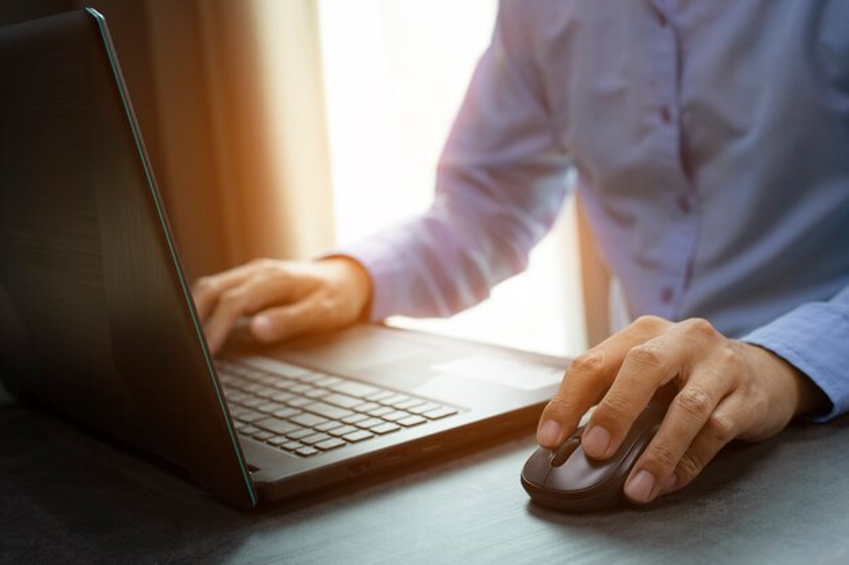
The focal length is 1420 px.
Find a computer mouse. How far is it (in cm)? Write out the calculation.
Location: (585, 472)
Edge pixels: (532, 497), (665, 413)
Size in pixels = √((665 − 532)² + (497 − 413)²) = 157 px
Actual size ≈ 8.5 cm
Distance from the camera = focal length × actual size / size in pixels = 1420 × 8.5 / 157 = 76.9 cm
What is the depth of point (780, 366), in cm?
87.1
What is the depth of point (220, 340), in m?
1.143
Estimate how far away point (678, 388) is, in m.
0.810
